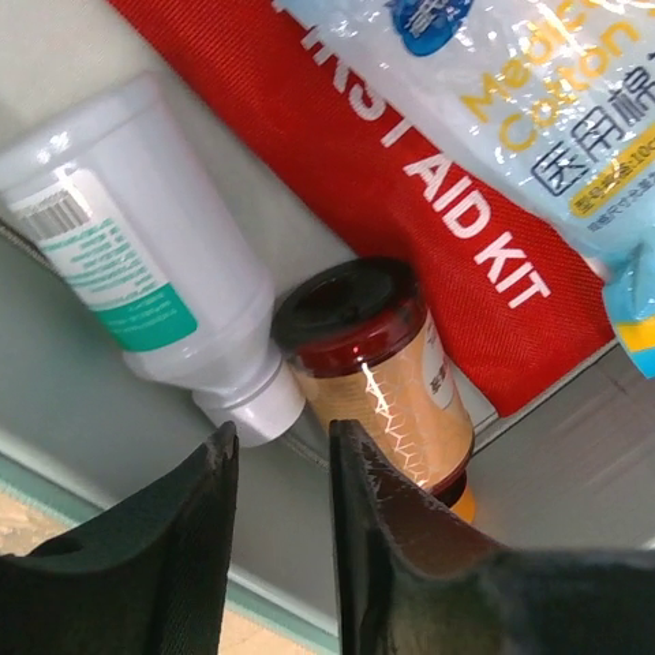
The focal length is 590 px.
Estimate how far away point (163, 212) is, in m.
0.132
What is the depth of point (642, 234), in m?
0.139
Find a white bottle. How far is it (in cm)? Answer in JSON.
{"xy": [134, 259], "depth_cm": 13.1}
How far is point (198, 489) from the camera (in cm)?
9.9
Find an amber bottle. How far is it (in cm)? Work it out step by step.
Location: (380, 369)
Edge pixels: (318, 418), (451, 364)
Span in pixels = sqrt((451 - 318)^2 + (418 - 364)^2) = 144 px
True span: about 4.2 cm
Distance from the camera = focal length * true span / span in pixels = 590 * 4.2 / 144 = 17.2 cm
